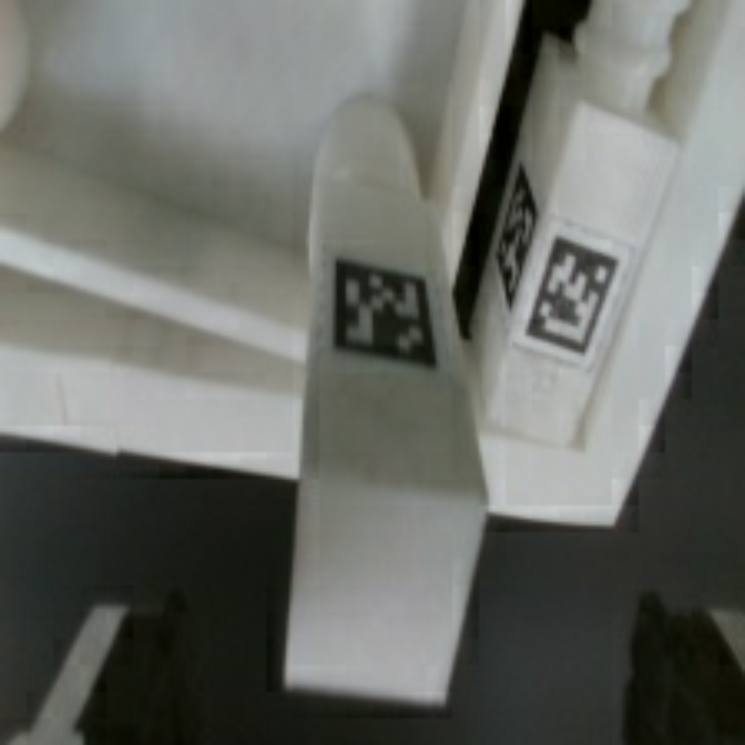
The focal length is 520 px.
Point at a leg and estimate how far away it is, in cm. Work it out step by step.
Position in the image: (384, 367)
Edges: (306, 395), (475, 405)
Size in the image = √((475 − 306)² + (405 − 395)²) = 169 px
Actual size ≈ 3.1 cm
Depth = focal length × actual size ÷ size in the image = 520 × 3.1 ÷ 169 = 9.5 cm
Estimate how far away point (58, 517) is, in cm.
21.7
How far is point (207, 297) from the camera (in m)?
0.151
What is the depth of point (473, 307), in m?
0.191
